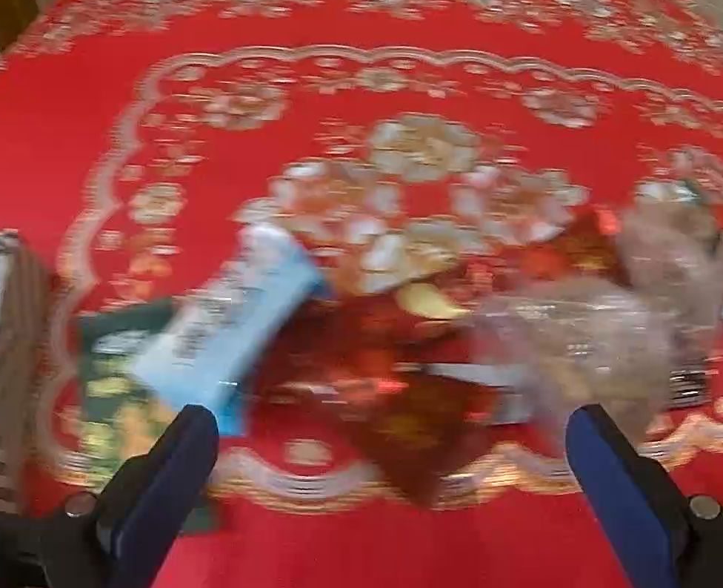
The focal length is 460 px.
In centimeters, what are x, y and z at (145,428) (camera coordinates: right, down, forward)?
(-8.1, 5.1, 15.2)

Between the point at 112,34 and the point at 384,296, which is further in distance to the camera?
the point at 112,34

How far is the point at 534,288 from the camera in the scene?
0.477ft

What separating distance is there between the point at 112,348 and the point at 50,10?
45.3 cm

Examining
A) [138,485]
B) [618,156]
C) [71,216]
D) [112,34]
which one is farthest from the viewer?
[112,34]

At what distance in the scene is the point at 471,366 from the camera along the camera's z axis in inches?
6.71

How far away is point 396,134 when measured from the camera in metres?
0.237

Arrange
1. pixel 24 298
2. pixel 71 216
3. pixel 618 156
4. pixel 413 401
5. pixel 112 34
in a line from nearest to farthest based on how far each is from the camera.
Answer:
1. pixel 413 401
2. pixel 24 298
3. pixel 71 216
4. pixel 618 156
5. pixel 112 34

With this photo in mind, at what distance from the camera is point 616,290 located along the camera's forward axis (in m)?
0.139

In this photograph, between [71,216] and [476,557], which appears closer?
[476,557]

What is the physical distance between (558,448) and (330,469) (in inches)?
3.54

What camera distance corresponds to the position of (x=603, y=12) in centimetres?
33.8

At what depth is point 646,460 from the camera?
0.077 meters

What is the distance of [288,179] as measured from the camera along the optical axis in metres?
0.221

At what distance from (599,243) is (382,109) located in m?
0.143

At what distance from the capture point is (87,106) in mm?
253

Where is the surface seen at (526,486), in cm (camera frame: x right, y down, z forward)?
(6.2, 7.5, 15.6)

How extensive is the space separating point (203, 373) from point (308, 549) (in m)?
0.073

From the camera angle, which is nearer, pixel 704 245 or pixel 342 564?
pixel 342 564

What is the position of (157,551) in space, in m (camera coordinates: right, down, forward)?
(-0.041, 0.051, 0.073)

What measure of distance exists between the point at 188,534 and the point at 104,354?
7.8 centimetres

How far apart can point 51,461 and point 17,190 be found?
0.171 meters

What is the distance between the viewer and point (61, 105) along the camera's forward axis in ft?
0.839
